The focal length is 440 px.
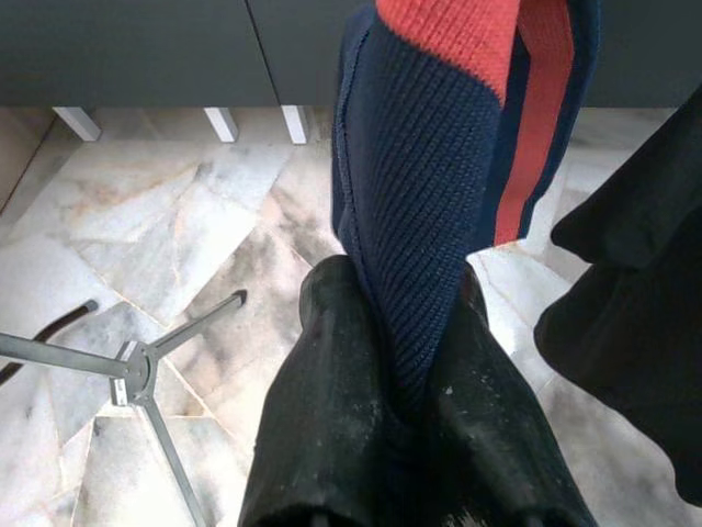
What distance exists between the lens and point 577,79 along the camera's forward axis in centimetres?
11.3

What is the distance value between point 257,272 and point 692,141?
0.788m

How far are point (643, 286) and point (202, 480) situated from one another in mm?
748

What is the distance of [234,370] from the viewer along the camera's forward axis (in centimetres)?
85.5

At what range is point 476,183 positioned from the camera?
0.197ft

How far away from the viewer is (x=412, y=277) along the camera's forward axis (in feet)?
0.201

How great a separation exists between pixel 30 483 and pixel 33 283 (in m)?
0.436

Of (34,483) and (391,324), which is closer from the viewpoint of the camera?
(391,324)

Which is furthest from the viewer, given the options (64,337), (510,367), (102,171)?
(102,171)

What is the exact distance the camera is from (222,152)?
3.603 ft

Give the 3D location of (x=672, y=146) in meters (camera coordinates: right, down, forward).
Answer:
(0.215, -0.080, 0.287)

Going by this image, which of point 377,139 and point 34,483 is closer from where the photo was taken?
point 377,139

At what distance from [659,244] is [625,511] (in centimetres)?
56.3

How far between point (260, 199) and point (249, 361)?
379 millimetres

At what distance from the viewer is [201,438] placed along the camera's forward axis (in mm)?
810

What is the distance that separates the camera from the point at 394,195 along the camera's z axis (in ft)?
0.197

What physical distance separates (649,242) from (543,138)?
0.900 feet

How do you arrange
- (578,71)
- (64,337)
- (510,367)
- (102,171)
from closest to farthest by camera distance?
(510,367) → (578,71) → (64,337) → (102,171)

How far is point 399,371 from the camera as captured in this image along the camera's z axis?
2.53 inches

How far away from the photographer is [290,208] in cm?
99.9

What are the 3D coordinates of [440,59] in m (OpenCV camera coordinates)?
(0.012, -0.027, 0.056)

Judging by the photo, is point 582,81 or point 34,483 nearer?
point 582,81

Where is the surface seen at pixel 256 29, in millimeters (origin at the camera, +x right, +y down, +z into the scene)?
(-155, -397, 725)
